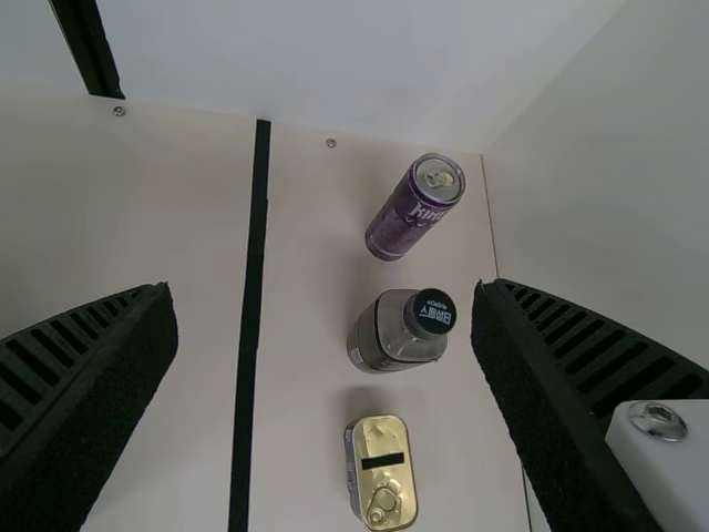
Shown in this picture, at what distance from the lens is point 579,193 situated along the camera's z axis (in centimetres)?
45.1

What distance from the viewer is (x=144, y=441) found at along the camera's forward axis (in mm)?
402

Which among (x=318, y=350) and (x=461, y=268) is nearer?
(x=318, y=350)

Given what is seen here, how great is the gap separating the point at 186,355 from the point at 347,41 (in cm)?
36.1

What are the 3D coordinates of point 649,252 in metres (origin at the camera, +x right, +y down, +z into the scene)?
(0.253, -0.011, 0.371)

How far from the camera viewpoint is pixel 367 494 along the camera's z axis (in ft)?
1.301

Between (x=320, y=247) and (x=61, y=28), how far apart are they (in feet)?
1.120

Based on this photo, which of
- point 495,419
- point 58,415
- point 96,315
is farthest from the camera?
point 495,419

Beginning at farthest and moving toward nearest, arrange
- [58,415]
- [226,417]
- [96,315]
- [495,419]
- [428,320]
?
[495,419] → [226,417] → [428,320] → [96,315] → [58,415]

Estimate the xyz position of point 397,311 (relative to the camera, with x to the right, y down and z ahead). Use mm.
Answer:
(35, 39, 368)

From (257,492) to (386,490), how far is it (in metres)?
0.123

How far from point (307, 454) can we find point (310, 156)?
352mm

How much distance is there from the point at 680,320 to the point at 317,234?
0.363 metres

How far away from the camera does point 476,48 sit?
46.0 centimetres

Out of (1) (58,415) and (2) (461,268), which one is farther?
(2) (461,268)

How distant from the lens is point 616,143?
0.411 meters

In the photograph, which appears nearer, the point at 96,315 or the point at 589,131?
the point at 96,315

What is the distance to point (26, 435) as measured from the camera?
0.060 m

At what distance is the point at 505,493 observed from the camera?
18.75 inches

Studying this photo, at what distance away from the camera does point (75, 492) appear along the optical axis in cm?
6.6

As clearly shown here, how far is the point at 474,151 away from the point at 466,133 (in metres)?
0.046

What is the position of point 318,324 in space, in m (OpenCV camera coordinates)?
(-0.041, 0.065, 0.486)

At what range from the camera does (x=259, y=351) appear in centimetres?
45.9
